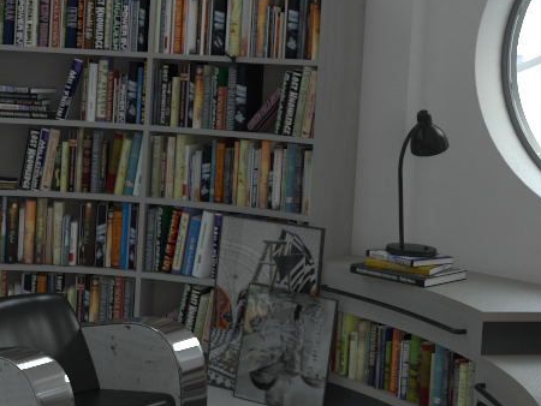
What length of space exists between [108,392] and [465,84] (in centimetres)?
235

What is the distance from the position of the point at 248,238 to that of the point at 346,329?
658 millimetres

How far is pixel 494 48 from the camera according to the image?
17.3ft

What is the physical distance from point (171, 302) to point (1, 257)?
38.0 inches

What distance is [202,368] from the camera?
3.88 m

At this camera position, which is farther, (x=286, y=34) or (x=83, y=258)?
(x=83, y=258)

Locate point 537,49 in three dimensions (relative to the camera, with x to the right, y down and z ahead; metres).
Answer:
(8.79, -5.07, 35.55)

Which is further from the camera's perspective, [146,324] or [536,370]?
[536,370]

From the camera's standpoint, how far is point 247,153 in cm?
545

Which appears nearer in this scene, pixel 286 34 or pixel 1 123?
pixel 286 34

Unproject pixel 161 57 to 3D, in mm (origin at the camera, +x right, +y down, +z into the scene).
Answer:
(-563, -755, 5454)

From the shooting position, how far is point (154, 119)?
5.55 meters

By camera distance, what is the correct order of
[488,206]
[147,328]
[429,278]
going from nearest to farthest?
[147,328], [429,278], [488,206]

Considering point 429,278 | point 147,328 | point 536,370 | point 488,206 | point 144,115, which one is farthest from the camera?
point 144,115

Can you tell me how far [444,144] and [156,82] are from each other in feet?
5.08

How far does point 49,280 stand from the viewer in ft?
18.5

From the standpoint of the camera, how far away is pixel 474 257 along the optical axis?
5.21m

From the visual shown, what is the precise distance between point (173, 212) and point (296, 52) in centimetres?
106

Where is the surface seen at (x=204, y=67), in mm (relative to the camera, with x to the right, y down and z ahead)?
(-340, -701, 5488)

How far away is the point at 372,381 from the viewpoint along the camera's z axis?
5.04 m

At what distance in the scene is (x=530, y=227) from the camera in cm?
502

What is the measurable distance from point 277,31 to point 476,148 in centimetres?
112

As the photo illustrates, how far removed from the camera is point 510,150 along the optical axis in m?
5.17
